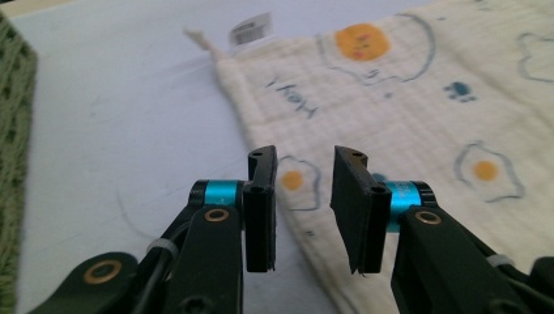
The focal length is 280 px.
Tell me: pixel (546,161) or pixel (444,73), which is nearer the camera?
Pixel (546,161)
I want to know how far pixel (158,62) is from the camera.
186 mm
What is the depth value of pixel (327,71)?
178 mm
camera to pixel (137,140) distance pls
153 mm
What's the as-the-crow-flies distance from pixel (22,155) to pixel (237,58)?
129 mm
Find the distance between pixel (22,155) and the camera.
145 mm
